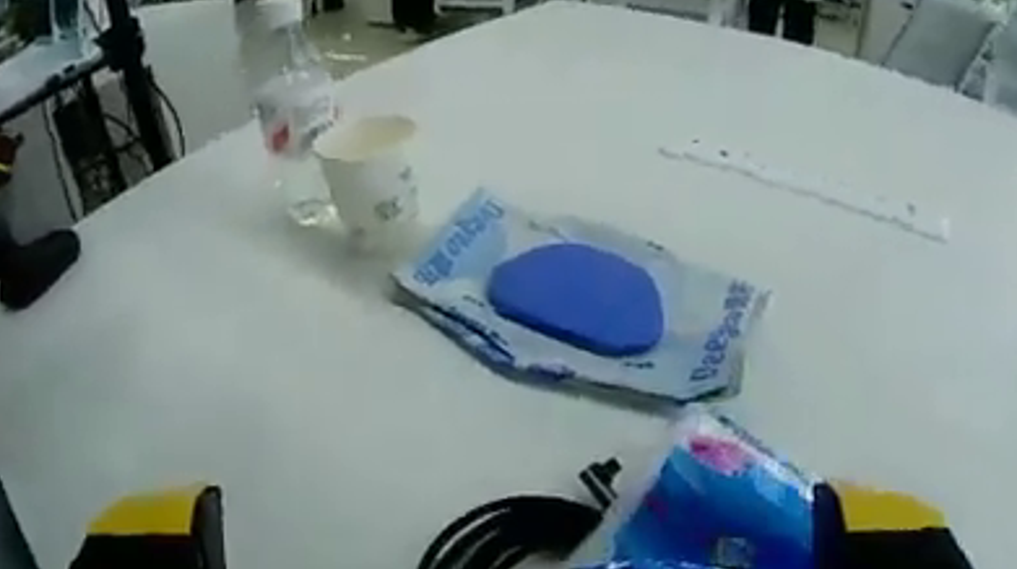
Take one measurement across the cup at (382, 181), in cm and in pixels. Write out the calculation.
True span ≈ 5.8 cm
Edge pixels: (327, 184), (413, 180)
Apparent span = √((413 - 327)² + (184 - 180)²) = 86 px
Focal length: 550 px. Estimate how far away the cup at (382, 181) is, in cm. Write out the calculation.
Depth = focal length · true span / apparent span = 550 · 5.8 / 86 = 37.1 cm
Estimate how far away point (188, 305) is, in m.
0.345
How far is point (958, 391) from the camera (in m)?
0.256
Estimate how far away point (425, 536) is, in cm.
21.9
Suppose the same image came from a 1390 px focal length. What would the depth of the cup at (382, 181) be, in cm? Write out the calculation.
Depth = focal length · true span / apparent span = 1390 · 5.8 / 86 = 93.7 cm
